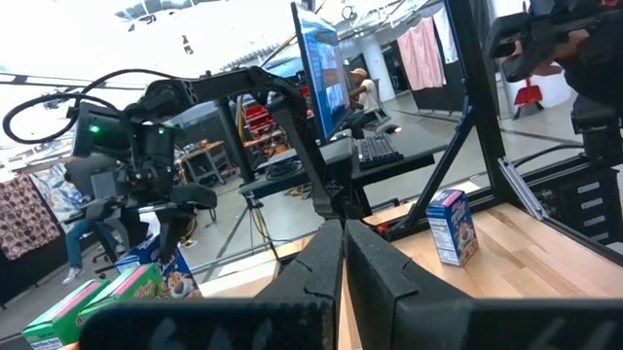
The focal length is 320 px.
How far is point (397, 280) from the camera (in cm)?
6.5
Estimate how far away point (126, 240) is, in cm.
44.4
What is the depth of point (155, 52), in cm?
429.1
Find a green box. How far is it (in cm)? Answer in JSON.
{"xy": [53, 331], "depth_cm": 29.7}
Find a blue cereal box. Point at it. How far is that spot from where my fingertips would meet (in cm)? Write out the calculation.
Where the fingertips would meet: at (343, 233), depth ≈ 11.0 cm
Blue cereal box: at (449, 214), depth ≈ 54.6 cm
Forward = object depth − fingertip depth = 54.6 − 11.0 = 43.6 cm
Right of the fingertips ≈ 22.4 cm
Down from the fingertips ≈ 4.4 cm
Straight-line distance = √(forward² + right² + down²) = √(43.6² + 22.4² + 4.4²) = 49.2 cm
